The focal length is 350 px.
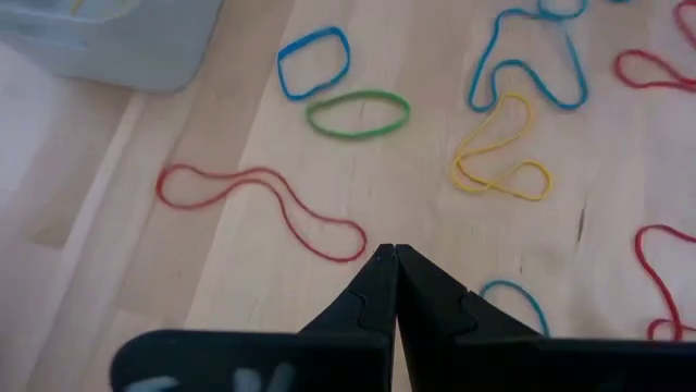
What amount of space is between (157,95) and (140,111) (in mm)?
17

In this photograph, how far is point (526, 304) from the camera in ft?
0.722

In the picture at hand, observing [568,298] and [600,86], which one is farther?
[600,86]

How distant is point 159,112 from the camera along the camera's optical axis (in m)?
0.253

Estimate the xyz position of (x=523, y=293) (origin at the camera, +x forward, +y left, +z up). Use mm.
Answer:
(222, -109, -59)

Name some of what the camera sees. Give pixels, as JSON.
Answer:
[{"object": "red band", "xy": [276, 193]}]

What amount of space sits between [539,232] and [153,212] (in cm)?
25.7

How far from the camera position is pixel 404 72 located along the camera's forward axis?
0.264 metres

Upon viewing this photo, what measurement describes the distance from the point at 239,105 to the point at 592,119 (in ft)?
0.846

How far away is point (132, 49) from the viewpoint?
0.671ft

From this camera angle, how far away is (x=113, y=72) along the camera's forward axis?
23.1 cm

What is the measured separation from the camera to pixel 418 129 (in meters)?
0.252

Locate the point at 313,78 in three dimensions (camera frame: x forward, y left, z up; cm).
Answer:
(26.2, 2.8, 9.0)

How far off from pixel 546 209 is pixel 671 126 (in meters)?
0.119

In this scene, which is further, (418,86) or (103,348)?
(418,86)

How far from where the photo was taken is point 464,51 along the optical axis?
0.270 m

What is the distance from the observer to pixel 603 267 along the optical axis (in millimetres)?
227
